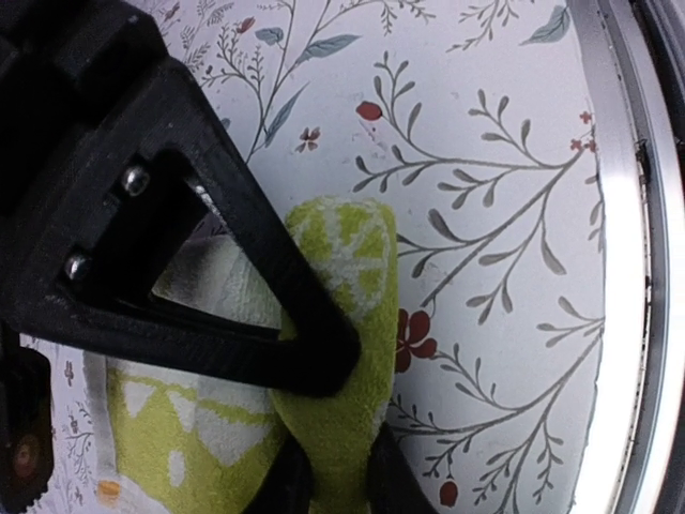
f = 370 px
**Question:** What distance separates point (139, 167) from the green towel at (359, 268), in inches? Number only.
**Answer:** 2.2

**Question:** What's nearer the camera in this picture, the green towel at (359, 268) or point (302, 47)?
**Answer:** green towel at (359, 268)

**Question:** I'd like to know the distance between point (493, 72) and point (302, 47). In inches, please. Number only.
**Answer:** 3.4

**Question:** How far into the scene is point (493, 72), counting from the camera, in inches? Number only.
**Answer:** 4.2

